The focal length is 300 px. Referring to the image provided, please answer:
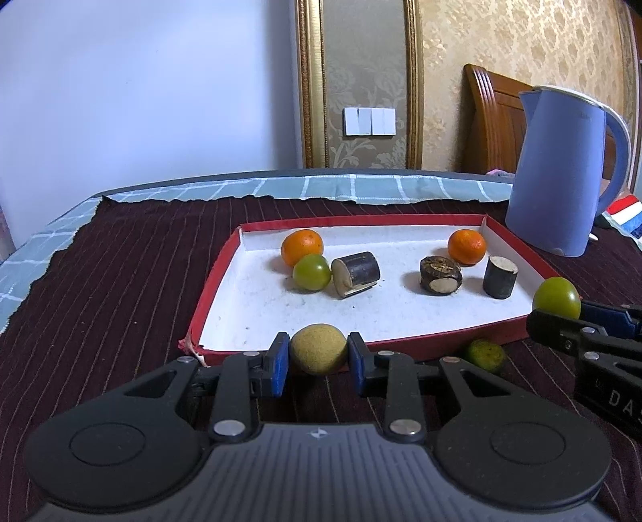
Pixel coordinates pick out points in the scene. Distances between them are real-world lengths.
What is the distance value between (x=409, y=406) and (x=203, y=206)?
49.8 cm

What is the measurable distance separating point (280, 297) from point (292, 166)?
781 millimetres

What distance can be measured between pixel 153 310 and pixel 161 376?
0.211 m

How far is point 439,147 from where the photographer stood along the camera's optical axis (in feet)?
3.291

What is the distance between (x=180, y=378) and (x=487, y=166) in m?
1.141

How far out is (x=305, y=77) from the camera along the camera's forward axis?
0.734m

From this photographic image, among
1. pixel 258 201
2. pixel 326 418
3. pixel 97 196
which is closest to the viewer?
pixel 326 418

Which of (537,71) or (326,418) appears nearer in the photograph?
(326,418)

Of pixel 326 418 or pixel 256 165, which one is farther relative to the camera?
pixel 256 165

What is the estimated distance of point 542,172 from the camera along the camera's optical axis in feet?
1.011

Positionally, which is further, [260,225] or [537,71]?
[537,71]

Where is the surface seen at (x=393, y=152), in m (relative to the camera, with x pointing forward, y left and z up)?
(0.926, -0.250, 0.379)

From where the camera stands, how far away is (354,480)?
4.5 cm

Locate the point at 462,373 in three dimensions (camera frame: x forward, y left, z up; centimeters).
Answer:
(8.4, -4.6, -3.4)

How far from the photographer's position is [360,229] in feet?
1.132

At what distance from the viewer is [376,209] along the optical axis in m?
0.446

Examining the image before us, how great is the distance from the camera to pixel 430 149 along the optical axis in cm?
100.2

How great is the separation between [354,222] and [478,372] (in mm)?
274

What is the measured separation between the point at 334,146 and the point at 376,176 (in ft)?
1.144

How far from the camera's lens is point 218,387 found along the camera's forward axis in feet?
0.257

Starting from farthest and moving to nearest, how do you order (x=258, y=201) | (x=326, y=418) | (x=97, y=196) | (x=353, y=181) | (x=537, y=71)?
(x=537, y=71)
(x=97, y=196)
(x=353, y=181)
(x=258, y=201)
(x=326, y=418)

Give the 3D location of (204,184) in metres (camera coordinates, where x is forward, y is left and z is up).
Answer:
(0.620, 0.252, 0.182)

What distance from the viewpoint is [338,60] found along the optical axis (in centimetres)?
74.0
